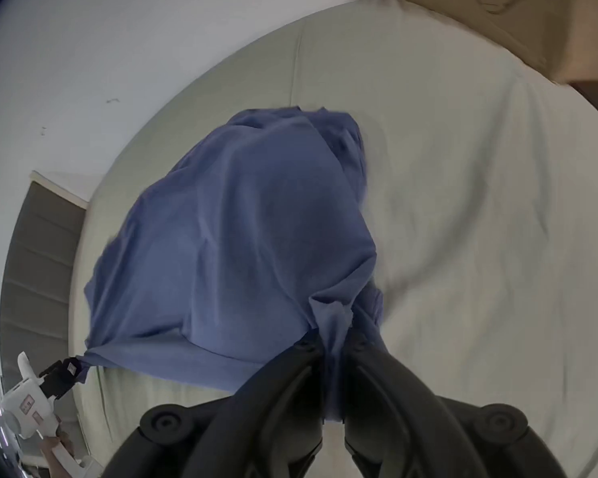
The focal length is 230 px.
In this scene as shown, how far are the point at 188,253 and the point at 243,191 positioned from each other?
3.91 inches

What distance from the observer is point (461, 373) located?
4.15 inches

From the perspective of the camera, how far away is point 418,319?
0.430 ft

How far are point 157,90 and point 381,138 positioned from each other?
0.784m

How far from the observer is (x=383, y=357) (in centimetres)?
7.5

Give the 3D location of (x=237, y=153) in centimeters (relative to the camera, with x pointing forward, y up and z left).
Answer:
(21.7, 8.5, 6.3)

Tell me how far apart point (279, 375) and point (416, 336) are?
0.336 feet

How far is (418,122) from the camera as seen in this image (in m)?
0.179

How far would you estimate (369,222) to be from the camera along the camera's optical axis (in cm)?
16.9

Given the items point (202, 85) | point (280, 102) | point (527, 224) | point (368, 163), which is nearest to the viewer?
point (527, 224)

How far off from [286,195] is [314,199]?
0.085 feet

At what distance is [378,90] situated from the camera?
215mm

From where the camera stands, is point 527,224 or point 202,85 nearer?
point 527,224

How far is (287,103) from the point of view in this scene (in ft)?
0.894

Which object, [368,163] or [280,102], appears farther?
[280,102]

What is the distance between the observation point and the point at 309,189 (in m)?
0.185

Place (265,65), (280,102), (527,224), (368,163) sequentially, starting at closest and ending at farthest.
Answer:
(527,224), (368,163), (280,102), (265,65)

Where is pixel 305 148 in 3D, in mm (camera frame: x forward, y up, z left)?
(197, 82, -4)

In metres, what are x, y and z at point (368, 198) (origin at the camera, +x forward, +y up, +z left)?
(0.176, 0.033, -0.056)

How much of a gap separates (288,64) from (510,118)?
13.95 inches

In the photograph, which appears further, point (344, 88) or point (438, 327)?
point (344, 88)

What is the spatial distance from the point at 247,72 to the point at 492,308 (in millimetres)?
541

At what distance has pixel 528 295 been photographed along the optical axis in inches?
3.84
